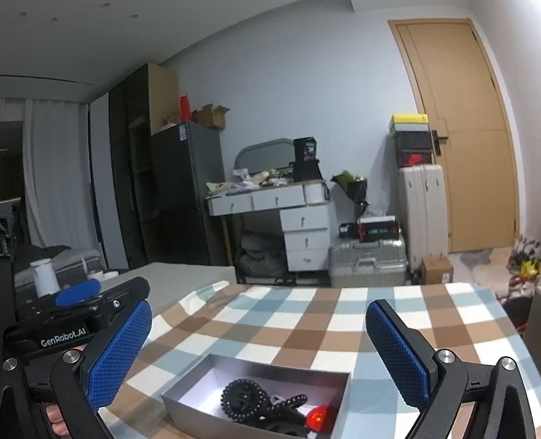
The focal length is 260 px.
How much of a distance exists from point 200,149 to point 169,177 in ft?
1.240

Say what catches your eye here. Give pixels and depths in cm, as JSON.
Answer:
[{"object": "black beads", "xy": [245, 395], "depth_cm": 23.2}, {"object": "box", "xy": [212, 420], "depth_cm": 18.2}, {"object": "checked table", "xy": [337, 312], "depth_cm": 49.0}]

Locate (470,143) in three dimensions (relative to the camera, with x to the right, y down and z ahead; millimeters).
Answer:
(1659, -639, 1588)

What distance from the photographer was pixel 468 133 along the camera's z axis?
1.579 metres

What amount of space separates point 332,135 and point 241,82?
41.49 inches

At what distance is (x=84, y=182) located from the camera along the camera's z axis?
9.104 feet

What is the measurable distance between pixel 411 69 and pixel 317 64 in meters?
0.837

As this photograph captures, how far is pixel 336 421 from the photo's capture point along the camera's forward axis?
0.529ft

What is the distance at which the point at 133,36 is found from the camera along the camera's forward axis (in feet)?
5.891

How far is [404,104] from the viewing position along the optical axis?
69.71 inches

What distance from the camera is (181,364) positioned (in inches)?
14.15

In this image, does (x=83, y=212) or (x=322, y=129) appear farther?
(x=83, y=212)

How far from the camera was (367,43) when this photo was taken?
176.9 centimetres

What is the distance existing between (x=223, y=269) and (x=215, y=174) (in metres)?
1.736

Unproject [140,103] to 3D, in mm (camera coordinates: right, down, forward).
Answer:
(-1352, -1242, 2271)

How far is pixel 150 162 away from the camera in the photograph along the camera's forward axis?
2.372m

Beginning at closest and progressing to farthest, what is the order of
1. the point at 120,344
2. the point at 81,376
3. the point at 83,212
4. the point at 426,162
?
the point at 81,376 → the point at 120,344 → the point at 426,162 → the point at 83,212

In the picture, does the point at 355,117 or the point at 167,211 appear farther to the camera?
the point at 167,211
